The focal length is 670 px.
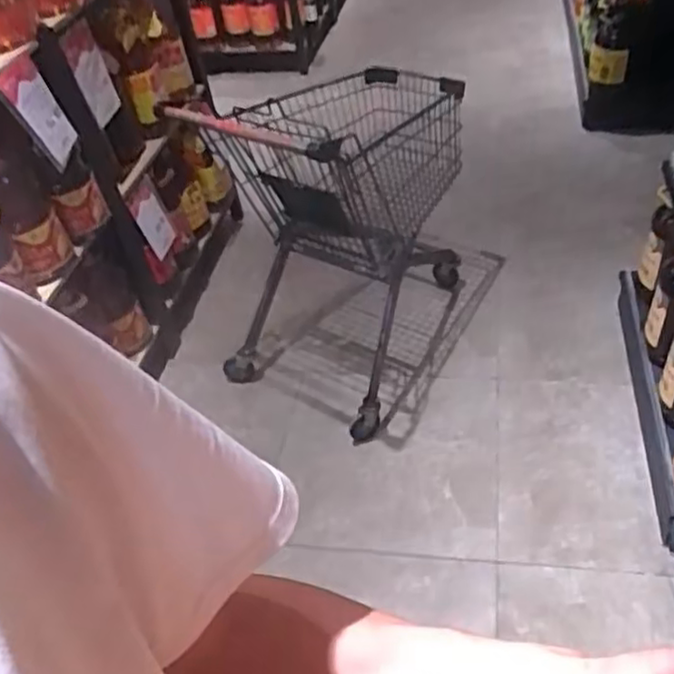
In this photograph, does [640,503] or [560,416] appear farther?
[560,416]

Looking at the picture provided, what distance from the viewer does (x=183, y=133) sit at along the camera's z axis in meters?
2.01

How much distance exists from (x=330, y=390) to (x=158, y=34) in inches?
41.16

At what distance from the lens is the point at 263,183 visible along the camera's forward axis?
1.64 metres

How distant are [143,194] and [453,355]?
3.247 feet

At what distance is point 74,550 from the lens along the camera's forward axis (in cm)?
21.7

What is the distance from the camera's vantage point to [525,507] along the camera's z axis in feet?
5.25

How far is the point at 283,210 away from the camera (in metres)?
1.75

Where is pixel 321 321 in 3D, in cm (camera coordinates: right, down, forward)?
(-4.9, -5.1, 226.4)

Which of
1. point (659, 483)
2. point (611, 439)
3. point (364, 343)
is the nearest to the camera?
point (659, 483)

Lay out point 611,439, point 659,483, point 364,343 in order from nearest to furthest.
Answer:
point 659,483, point 611,439, point 364,343

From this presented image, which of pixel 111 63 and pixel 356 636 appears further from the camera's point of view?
pixel 111 63

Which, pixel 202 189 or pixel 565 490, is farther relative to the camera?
pixel 202 189

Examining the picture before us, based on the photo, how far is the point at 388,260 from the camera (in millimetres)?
1730

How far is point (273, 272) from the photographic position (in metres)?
1.80

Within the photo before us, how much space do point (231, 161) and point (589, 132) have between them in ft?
5.20

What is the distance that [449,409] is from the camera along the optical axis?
72.91 inches

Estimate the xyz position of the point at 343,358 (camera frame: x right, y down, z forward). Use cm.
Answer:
(2.4, 6.6, 199.2)

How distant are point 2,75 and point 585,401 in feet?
4.93

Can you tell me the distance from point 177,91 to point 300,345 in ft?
2.70

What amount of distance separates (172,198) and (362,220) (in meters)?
0.70

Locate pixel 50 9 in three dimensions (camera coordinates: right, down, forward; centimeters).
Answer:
(-58.7, -67.3, 147.2)

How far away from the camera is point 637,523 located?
4.872ft
